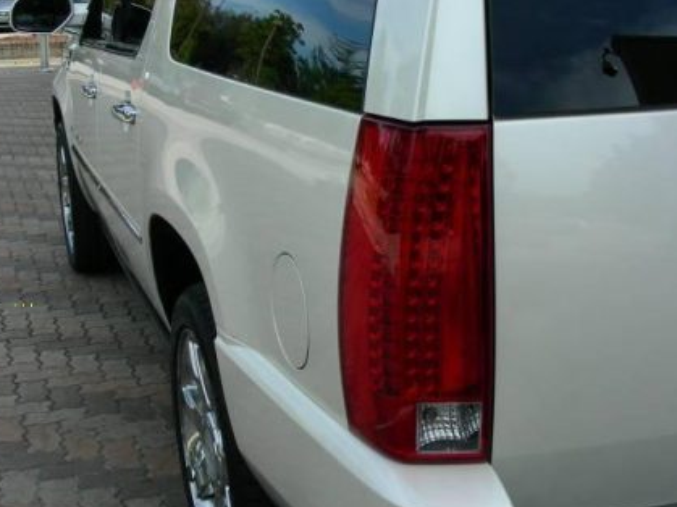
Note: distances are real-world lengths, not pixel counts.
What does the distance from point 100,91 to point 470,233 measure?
2.63 m

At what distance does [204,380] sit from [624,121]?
1347mm

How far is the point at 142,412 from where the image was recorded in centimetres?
410

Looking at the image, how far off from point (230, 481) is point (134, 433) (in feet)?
4.80

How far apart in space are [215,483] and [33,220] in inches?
197

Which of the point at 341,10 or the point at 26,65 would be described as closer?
the point at 341,10

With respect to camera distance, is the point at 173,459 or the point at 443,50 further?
the point at 173,459

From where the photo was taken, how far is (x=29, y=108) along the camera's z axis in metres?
13.8

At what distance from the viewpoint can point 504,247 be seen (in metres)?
1.69

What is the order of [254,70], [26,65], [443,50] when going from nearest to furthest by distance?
[443,50]
[254,70]
[26,65]

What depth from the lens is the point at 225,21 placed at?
2662 millimetres

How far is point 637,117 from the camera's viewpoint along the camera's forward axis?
1.72 m

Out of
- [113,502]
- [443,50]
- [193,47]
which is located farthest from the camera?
[113,502]

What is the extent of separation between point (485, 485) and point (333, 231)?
1.58 feet

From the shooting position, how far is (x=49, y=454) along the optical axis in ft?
12.3

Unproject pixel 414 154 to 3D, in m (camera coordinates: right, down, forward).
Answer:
(0.12, -0.15, 1.68)

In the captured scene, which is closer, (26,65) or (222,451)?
(222,451)

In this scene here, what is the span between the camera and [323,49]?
6.66ft

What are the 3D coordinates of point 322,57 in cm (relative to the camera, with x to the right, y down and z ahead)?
(-3, -37, 203)

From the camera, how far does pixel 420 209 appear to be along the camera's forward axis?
5.54 feet

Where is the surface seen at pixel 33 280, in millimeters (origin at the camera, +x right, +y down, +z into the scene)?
(-1656, 144, 5876)

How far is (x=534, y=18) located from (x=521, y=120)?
18 cm

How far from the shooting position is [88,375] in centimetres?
450
